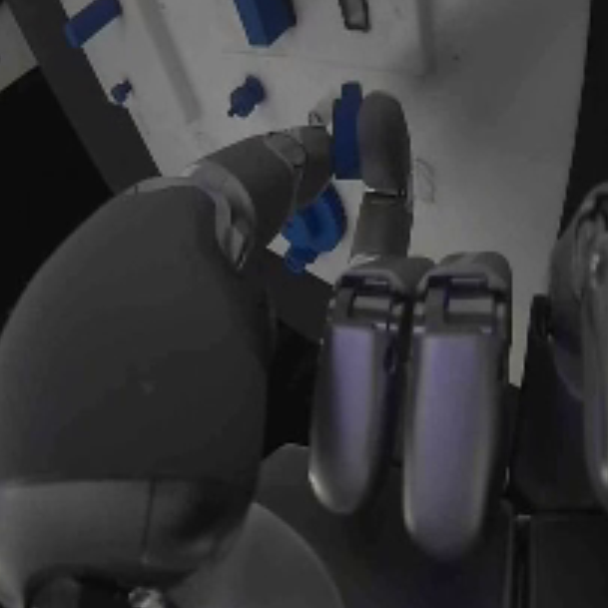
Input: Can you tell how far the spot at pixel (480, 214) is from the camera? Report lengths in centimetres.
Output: The camera is 15.9 centimetres from the spot at pixel (480, 214).
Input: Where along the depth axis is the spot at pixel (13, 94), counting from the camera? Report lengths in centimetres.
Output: Maybe 106.9 centimetres.
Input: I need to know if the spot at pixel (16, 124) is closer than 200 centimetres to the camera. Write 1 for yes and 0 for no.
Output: 1
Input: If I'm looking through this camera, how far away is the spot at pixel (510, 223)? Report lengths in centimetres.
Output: Its depth is about 15.1 centimetres.
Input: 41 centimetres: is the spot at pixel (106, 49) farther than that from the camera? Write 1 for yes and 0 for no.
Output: 0
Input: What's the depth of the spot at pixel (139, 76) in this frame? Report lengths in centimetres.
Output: Its depth is about 26.2 centimetres.
